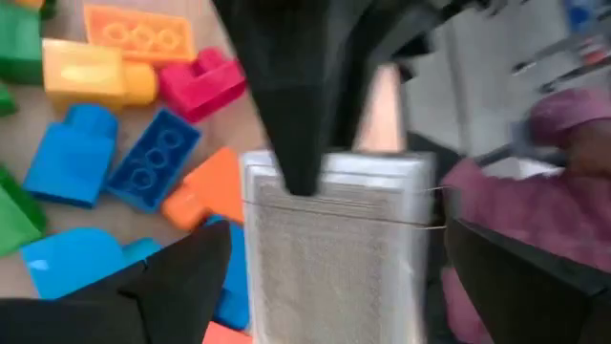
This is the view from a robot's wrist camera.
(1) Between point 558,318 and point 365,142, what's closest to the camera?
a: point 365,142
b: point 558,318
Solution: b: point 558,318
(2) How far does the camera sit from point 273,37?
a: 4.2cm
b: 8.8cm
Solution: b: 8.8cm
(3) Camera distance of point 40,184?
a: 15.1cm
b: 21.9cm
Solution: a: 15.1cm
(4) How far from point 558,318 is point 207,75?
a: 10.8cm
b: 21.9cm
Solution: b: 21.9cm
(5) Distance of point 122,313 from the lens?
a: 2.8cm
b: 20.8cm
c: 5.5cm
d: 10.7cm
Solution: c: 5.5cm
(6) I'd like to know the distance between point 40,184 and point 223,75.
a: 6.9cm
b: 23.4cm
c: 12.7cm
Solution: c: 12.7cm
